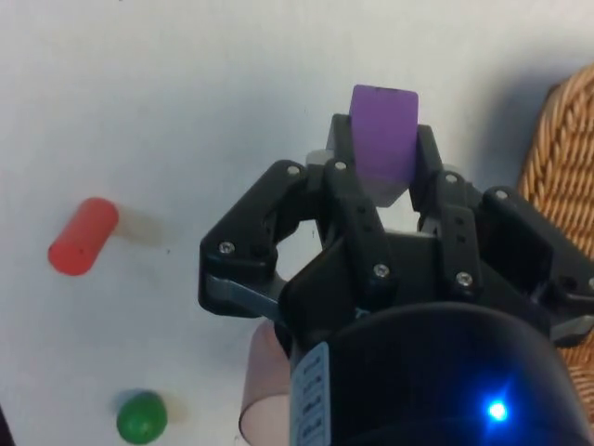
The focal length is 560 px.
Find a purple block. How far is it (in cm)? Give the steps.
Position in the image: (384, 113)
Opposite edges: (352, 133), (416, 137)
Apparent size = √((416 − 352)² + (137 − 133)²) = 64 px
Physical size ≈ 2.4 cm
Distance from the camera = focal length × physical size ÷ apparent size = 560 × 2.4 ÷ 64 = 21.0 cm
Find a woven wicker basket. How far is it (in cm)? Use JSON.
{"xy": [558, 176], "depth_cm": 38.9}
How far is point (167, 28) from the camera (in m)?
0.35
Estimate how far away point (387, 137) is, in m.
0.22
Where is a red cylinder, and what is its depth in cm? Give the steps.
Position in the image: (72, 253)
Opposite edges: (68, 224), (101, 248)
Apparent size = √((101 − 68)² + (248 − 224)²) = 41 px
Physical size ≈ 2.7 cm
Distance from the camera = focal length × physical size ÷ apparent size = 560 × 2.7 ÷ 41 = 36.9 cm
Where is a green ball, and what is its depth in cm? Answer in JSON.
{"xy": [143, 413], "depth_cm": 50.0}
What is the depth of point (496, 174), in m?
0.40
